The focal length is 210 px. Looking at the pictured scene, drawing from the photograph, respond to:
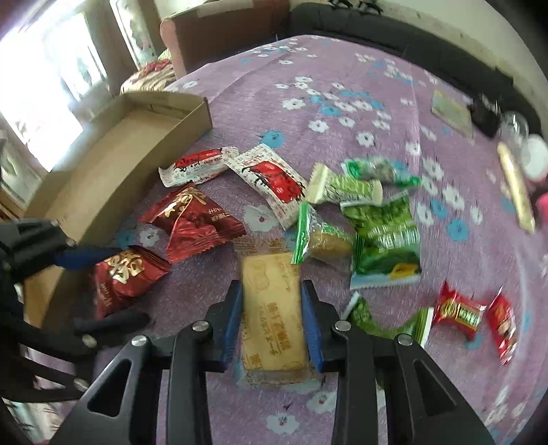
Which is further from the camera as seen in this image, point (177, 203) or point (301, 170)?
point (301, 170)

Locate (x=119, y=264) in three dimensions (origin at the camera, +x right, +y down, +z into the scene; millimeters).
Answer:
(-103, 22, 115)

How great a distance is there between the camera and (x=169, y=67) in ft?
4.377

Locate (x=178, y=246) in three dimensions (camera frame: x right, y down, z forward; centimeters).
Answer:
(-5.5, 0.9, 11.7)

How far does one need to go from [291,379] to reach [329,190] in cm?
11.8

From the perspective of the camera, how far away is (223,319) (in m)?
0.084

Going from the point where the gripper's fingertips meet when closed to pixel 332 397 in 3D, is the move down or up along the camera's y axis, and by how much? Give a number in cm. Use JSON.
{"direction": "down", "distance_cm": 6.2}

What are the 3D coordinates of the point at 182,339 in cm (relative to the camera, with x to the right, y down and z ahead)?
(-3.4, 4.1, 6.7)

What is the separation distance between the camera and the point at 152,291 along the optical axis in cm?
13.1

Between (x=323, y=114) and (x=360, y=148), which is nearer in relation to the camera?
(x=360, y=148)

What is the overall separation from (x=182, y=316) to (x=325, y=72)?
0.367 meters

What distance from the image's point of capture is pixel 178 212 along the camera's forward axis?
12.6 cm

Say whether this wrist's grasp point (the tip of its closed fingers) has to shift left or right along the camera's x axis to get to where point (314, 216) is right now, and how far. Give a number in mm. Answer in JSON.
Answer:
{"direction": "right", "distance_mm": 26}

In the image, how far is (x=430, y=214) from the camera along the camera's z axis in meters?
0.136

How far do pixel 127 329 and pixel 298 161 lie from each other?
17.9cm

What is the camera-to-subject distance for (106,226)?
139 mm

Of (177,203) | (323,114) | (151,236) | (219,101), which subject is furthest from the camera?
(219,101)

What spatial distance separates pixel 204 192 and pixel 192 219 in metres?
0.046

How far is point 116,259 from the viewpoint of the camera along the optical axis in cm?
11.6

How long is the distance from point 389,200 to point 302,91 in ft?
0.634

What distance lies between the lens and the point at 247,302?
0.369 feet

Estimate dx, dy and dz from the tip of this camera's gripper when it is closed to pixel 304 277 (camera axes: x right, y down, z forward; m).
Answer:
(0.019, -0.008, -0.001)

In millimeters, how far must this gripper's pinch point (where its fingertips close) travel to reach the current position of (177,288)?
66

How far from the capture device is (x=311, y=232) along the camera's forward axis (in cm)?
12.2

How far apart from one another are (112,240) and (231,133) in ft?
0.513

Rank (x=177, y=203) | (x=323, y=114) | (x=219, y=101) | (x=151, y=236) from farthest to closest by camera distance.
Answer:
(x=219, y=101), (x=323, y=114), (x=151, y=236), (x=177, y=203)

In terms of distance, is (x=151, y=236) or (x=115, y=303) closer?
(x=115, y=303)
